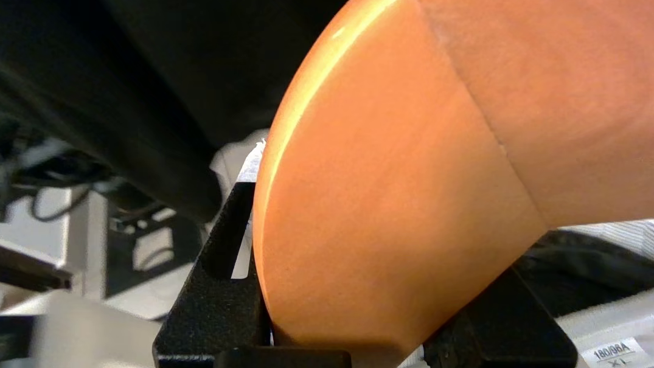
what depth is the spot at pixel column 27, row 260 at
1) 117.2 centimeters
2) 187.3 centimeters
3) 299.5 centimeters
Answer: 1) 117.2 centimeters
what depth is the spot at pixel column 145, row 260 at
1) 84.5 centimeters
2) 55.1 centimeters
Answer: 2) 55.1 centimeters
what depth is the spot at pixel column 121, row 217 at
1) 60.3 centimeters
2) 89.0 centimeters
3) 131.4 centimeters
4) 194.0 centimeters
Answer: 1) 60.3 centimeters
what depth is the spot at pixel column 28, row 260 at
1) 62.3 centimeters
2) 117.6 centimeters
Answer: 2) 117.6 centimeters
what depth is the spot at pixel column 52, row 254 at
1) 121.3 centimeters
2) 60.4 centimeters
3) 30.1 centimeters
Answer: 1) 121.3 centimeters
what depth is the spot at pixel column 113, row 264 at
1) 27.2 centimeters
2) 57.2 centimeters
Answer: 2) 57.2 centimeters
